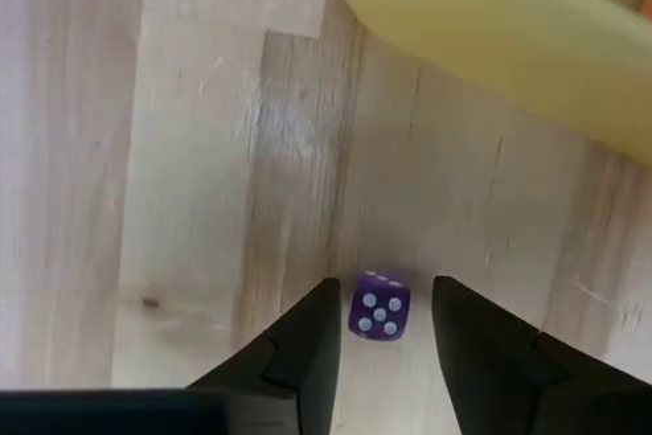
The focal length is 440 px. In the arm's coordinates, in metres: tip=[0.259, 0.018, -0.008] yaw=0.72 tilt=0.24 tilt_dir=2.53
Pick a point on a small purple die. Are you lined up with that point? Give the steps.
Small purple die: at (381, 295)
Where the gripper would land: (395, 305)
Gap right in the image: about -0.003 m
Gap up in the image: about 0.003 m
Image right, in the arm's axes = (cos(yaw), sin(yaw)) = (cos(0.72), sin(0.72)) = (0.752, 0.659)
Image up, in the arm's axes = (-sin(yaw), cos(yaw)) = (-0.659, 0.752)
Move = gap right * image right + gap up * image up = -0.003 * (0.752, 0.659) + 0.003 * (-0.659, 0.752) = (-0.004, 0.000) m
New position = tip + move = (0.259, 0.018) + (-0.004, 0.000) = (0.255, 0.018) m
Distance to move = sqrt((-0.004)^2 + 0.000^2) = 0.004 m
Lined up (within 0.02 m)? 0.004 < 0.02, so yes
